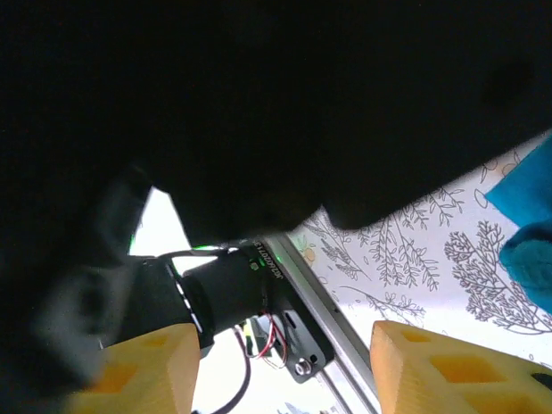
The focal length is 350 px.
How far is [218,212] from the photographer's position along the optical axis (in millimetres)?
41

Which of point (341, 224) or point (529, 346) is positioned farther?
point (529, 346)

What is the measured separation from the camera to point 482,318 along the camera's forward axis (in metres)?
0.17

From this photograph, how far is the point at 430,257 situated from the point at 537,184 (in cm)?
6.5

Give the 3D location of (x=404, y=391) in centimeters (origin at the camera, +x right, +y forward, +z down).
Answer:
(2.6, 7.0, 3.8)

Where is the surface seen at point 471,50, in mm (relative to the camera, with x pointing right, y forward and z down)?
(18, 31, -14)

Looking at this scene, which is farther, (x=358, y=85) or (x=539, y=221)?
(x=539, y=221)

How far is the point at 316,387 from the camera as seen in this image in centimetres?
30.7

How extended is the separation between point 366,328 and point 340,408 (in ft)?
0.33

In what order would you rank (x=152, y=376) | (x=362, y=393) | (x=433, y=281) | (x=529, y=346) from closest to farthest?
(x=152, y=376)
(x=529, y=346)
(x=433, y=281)
(x=362, y=393)

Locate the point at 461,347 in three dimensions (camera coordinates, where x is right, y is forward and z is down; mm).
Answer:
(39, 72, 30)

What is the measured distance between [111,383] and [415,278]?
0.17m

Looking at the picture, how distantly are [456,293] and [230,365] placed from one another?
34.6 centimetres

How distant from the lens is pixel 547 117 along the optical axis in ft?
0.11

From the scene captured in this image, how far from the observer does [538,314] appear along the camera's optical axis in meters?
0.15

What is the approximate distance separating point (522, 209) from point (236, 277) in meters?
0.21

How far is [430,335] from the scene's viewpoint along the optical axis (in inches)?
3.10

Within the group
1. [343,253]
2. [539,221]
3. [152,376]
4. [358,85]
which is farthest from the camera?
[343,253]

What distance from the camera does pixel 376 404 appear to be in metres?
0.25

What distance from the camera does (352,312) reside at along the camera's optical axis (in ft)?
0.79

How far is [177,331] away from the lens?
0.08 metres

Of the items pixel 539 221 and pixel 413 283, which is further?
pixel 413 283

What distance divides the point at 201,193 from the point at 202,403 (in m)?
0.47
